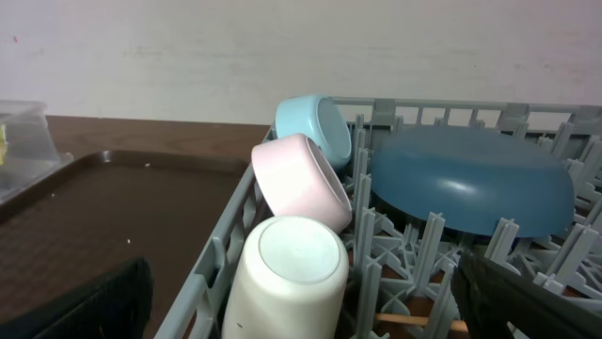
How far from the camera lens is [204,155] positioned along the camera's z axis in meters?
0.507

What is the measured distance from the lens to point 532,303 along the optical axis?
65 millimetres

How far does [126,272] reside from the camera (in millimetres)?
83

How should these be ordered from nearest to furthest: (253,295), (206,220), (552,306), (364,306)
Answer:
1. (552,306)
2. (253,295)
3. (364,306)
4. (206,220)

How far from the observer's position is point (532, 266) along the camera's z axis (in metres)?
0.290

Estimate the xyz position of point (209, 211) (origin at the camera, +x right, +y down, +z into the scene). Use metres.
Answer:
(-0.113, 0.055, 0.388)

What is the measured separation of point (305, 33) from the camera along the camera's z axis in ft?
1.760

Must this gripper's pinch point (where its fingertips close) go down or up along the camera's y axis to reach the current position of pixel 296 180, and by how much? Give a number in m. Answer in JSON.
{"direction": "up", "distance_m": 0.025}

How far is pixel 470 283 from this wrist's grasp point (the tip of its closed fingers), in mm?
50

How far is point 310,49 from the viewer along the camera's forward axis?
54.8 centimetres

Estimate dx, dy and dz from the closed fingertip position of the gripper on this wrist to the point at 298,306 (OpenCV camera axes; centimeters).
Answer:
(0.0, 2.9, 4.5)

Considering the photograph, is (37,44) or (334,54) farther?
(37,44)

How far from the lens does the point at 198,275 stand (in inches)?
7.18

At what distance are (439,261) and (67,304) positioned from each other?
11.59 inches

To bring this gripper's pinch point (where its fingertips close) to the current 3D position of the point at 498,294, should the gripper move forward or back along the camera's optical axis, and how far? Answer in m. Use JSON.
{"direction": "back", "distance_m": 0.019}

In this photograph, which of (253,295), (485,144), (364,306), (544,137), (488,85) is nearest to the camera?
(253,295)

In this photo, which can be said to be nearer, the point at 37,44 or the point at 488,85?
the point at 488,85

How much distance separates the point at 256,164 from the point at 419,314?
0.189 meters

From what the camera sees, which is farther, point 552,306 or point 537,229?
point 537,229

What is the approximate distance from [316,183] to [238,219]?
69 millimetres

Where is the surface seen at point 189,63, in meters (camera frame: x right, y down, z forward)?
(-0.212, -0.204, 0.595)

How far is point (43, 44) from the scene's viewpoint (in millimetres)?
623

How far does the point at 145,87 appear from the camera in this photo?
63.4 cm

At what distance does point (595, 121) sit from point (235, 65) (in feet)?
1.889

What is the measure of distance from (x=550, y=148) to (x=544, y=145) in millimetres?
12

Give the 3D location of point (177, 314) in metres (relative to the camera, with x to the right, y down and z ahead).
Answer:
(-0.064, 0.077, 0.160)

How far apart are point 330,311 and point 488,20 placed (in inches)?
21.28
